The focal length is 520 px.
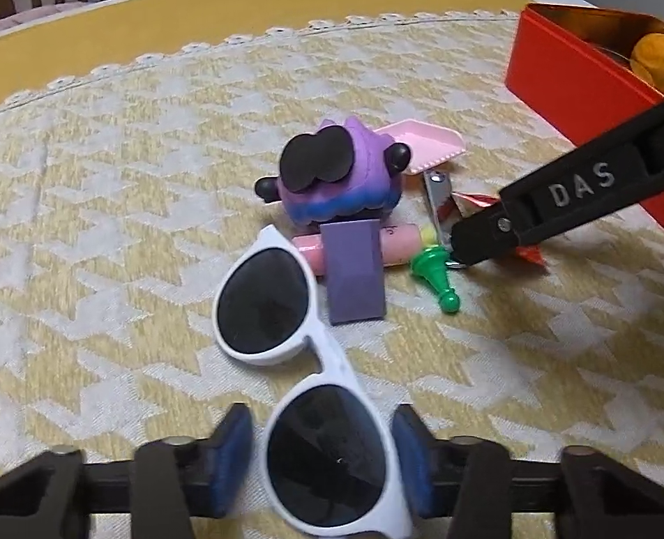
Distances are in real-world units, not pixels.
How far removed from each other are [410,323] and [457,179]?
101 mm

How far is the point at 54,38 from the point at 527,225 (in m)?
0.450

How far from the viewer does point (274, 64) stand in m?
0.348

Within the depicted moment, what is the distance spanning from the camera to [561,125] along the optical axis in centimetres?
30.8

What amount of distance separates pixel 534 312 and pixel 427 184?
0.262ft

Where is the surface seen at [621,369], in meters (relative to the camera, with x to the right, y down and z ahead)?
(0.119, 0.040, 0.188)

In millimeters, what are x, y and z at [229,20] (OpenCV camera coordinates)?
(-86, -215, 408)

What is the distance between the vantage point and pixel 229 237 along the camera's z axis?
0.228 metres

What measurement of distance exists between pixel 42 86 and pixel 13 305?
22.0 cm

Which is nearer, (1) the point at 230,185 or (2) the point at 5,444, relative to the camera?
(2) the point at 5,444

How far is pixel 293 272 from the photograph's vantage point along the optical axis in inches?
7.20

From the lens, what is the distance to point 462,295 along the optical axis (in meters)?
0.211

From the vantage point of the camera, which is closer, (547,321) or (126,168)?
(547,321)

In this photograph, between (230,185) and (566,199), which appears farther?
(230,185)

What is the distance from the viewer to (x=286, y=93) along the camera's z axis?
1.051ft

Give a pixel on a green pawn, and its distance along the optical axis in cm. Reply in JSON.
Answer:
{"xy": [435, 280], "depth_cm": 20.6}

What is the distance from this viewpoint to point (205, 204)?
243mm

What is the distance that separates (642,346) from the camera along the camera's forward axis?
0.196 meters
